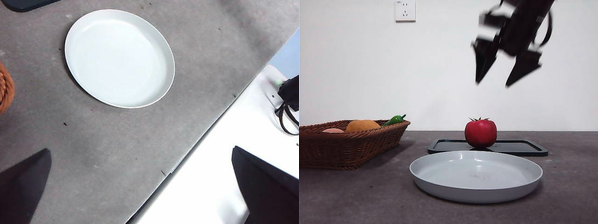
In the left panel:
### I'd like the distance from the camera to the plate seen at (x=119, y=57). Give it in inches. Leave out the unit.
16.4

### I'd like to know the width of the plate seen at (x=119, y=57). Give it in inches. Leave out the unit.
7.5

